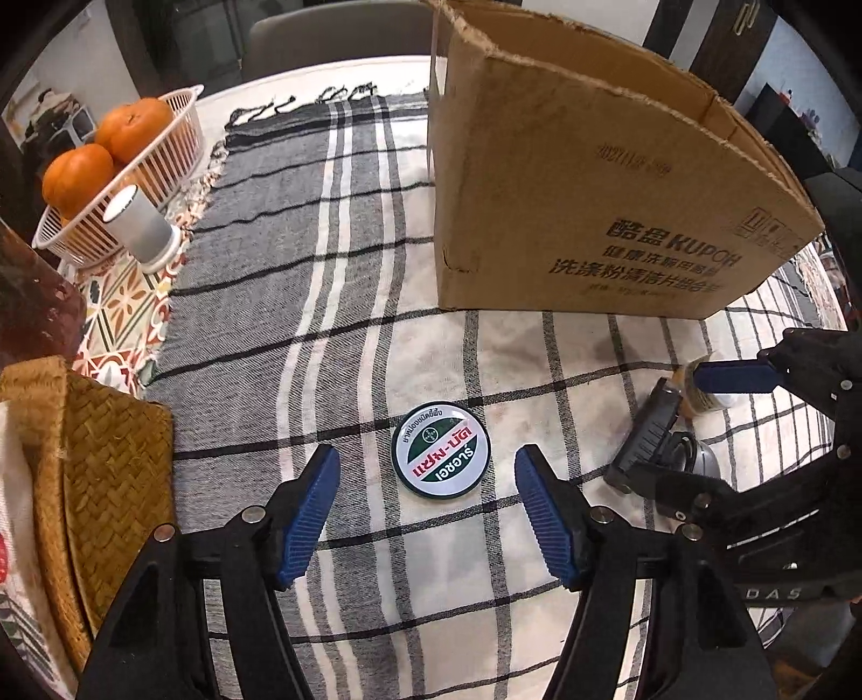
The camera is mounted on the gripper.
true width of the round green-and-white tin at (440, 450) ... 4.7 centimeters.
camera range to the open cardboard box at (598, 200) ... 10.1 centimeters.
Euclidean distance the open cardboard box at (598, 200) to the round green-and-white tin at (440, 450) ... 12.9 centimeters.
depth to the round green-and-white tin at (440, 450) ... 15.4 centimeters.
